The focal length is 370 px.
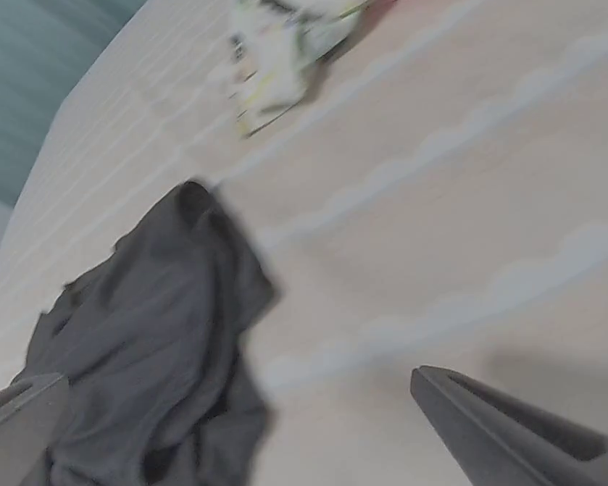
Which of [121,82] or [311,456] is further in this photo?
[121,82]

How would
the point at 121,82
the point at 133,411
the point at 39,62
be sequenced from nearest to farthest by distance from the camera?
1. the point at 133,411
2. the point at 121,82
3. the point at 39,62

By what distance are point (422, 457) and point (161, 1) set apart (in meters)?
1.072

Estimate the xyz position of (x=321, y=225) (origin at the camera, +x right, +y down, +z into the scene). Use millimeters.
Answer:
(10, -9, 205)

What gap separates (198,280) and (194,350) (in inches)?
1.66

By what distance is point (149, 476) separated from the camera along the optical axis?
185mm

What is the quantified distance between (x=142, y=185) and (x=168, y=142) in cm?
5.5

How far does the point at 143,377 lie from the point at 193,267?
2.92 inches

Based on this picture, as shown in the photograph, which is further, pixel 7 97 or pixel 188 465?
pixel 7 97

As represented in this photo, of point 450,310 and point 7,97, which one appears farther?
point 7,97

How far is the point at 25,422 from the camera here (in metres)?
0.065

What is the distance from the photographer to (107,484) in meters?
0.200

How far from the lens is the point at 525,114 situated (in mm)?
156

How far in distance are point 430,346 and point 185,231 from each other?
16.5 cm

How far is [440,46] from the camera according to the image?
0.199 meters

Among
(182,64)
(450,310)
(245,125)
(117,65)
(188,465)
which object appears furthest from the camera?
(117,65)

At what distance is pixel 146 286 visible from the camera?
240mm

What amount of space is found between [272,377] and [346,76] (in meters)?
0.191

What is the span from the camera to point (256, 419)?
0.176 metres

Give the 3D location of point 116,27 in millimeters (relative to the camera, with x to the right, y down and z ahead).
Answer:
(-797, -934, 1334)

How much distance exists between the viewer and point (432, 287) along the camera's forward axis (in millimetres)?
156

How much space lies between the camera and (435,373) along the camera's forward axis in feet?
0.312

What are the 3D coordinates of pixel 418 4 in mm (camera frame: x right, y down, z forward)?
(83, -154, 221)
